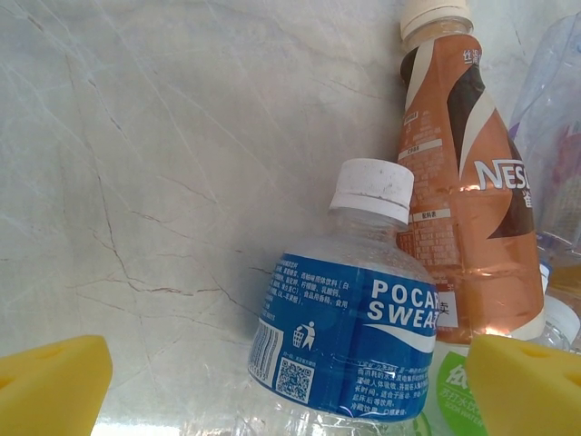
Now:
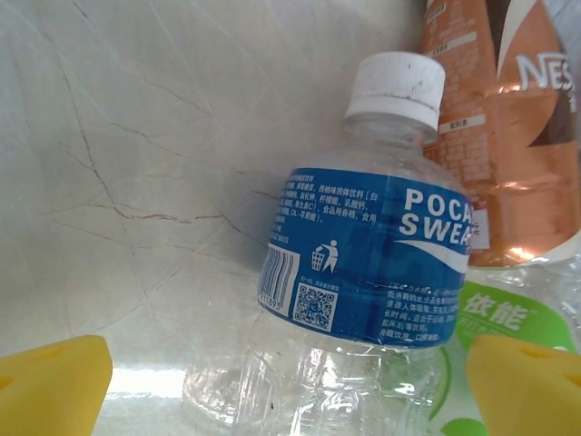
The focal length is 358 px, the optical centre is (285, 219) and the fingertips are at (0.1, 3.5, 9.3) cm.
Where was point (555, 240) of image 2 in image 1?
[517, 321]
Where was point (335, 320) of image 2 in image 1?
[311, 393]
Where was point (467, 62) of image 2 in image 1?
[435, 163]
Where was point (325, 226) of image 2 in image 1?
[305, 309]
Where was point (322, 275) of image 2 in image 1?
[301, 352]
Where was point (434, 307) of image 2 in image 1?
[400, 384]
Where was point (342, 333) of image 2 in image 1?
[318, 405]
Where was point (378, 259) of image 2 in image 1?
[348, 340]
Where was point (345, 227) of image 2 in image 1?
[321, 311]
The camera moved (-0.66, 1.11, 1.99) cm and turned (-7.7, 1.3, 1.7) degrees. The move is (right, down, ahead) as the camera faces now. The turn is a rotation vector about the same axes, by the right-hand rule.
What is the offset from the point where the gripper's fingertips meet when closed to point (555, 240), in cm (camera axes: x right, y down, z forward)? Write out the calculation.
In image 1: (517, 321)
Lens distortion: small
With the camera's turn undone = (517, 321) rotated by (7.7, -1.3, -1.7) degrees = (502, 263)
Shift in x = 502 − 555 = -53 px
Pixels from centre = 502 − 285 = 217 px
Depth = (focal length × move right − pixels from centre × move ahead) ÷ shift = (358 × (-0.66) − 217 × 1.99) ÷ (-53) = (-236.28 − 431.83) ÷ (-53) = -668.11 ÷ (-53) = 12.6 cm
Right of the camera = (x − centre x) × depth ÷ focal length = (555 − 285) × 12.6 ÷ 358 = 9.5 cm
Down from the camera = (y − centre y) × depth ÷ focal length = (240 − 219) × 12.6 ÷ 358 = 0.7 cm
From the fingertips = (right, down, depth) − fingertips = (9.5, 0.7, 12.6) − (0.1, 3.5, 9.3) = (9.4, -2.8, 3.3) cm
Between the fingers? no
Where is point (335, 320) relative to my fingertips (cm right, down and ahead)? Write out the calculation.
In image 1: (311, 393)
Lens distortion: small
With the camera's turn undone = (311, 393) rotated by (7.7, -1.3, -1.7) degrees = (306, 336)
Shift in x = 306 − 335 = -29 px
Pixels from centre = 306 − 285 = 21 px
Depth = (focal length × move right − pixels from centre × move ahead) ÷ shift = (358 × (-0.66) − 21 × 1.99) ÷ (-29) = (-236.28 − 41.79) ÷ (-29) = -278.07 ÷ (-29) = 9.6 cm
Right of the camera = (x − centre x) × depth ÷ focal length = (335 − 285) × 9.6 ÷ 358 = 1.3 cm
Down from the camera = (y − centre y) × depth ÷ focal length = (320 − 219) × 9.6 ÷ 358 = 2.7 cm
From the fingertips = (right, down, depth) − fingertips = (1.3, 2.7, 9.6) − (0.1, 3.5, 9.3) = (1.2, -0.8, 0.3) cm
Between the fingers? maybe
